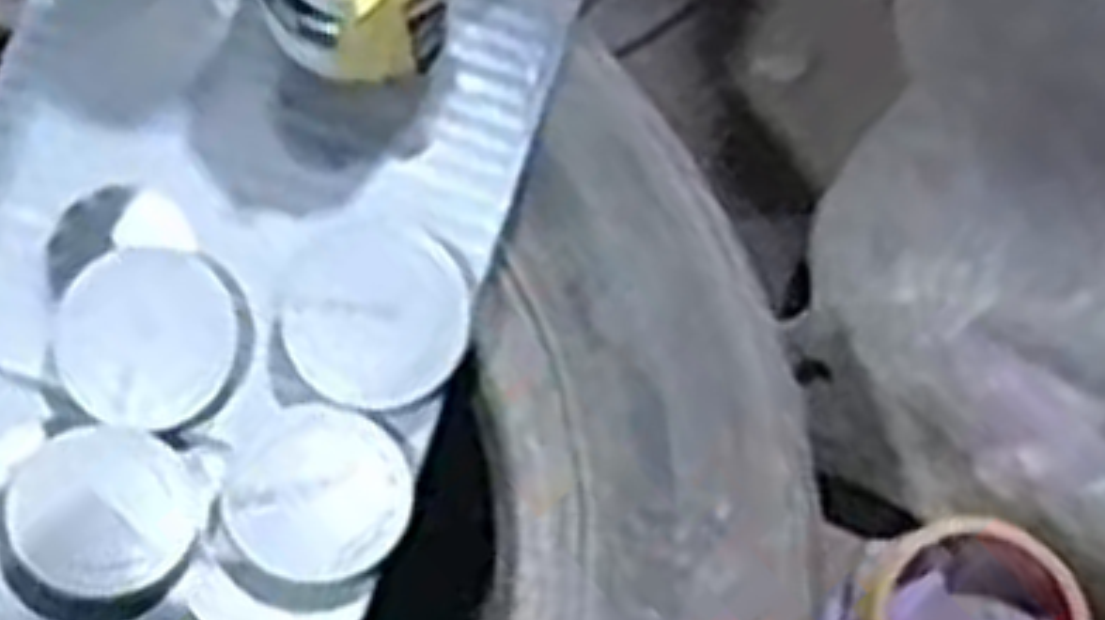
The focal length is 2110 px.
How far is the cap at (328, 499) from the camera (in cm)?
65.4
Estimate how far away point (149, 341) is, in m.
0.669
